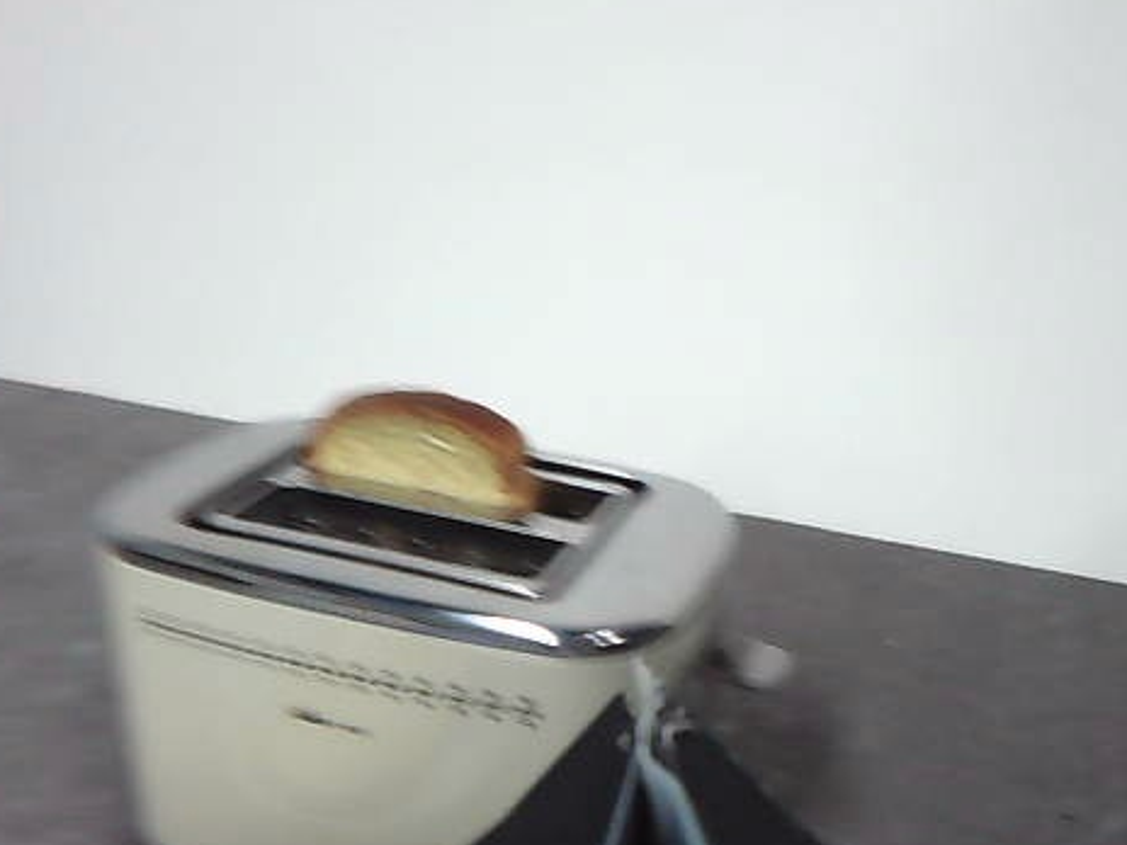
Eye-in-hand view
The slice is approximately 0.05 metres in width.
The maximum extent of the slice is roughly 0.10 metres.
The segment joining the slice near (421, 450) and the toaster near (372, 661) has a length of 0.10 metres.
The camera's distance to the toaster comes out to 0.40 metres.
